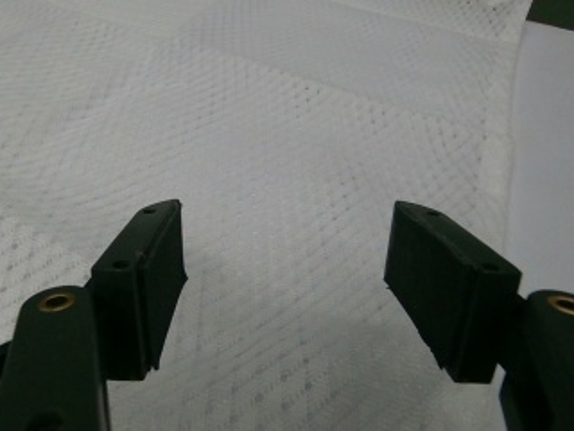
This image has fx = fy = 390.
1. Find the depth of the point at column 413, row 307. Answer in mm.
about 97 millimeters
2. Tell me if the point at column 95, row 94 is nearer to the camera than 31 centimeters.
yes
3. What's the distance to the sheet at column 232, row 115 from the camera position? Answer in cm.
about 19.7 centimeters
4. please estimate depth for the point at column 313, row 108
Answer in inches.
about 8.2 inches
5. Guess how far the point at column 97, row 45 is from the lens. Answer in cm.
about 22.5 centimeters
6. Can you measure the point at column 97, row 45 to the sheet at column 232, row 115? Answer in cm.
about 10.5 centimeters
